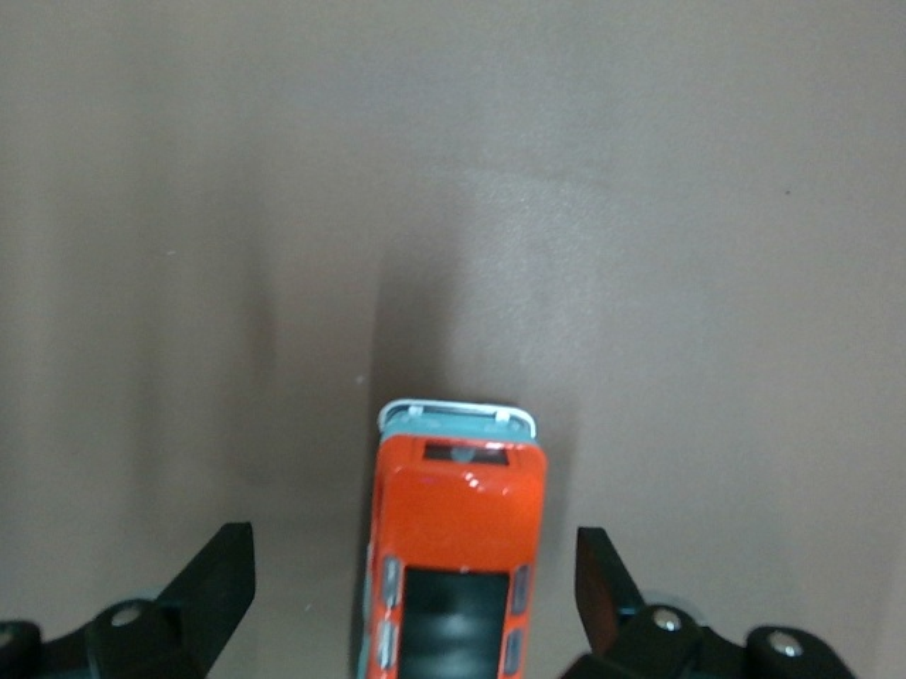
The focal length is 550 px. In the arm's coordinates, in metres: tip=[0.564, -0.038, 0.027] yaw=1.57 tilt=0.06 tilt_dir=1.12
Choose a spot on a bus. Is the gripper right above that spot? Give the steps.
Bus: pixel (456, 558)
Where the gripper would land: (420, 540)
Error right in the picture ≈ 0.009 m
Error up in the picture ≈ 0.004 m
Picture right, in the arm's axes = (cos(yaw), sin(yaw)) = (cos(1.57), sin(1.57)) = (0.001, 1.000)
Picture up, in the arm's axes = (-sin(yaw), cos(yaw)) = (-1.000, 0.001)
Move = error right · picture right + error up · picture up = 0.009 · (0.001, 1.000) + 0.004 · (-1.000, 0.001) = (-0.004, 0.009) m
Goal = tip + move = (0.564, -0.038) + (-0.004, 0.009) = (0.560, -0.029) m
Length of the move = √((-0.004)² + 0.009²) = 0.010 m
Lined up (within 0.02 m)? 0.010 < 0.02, so yes
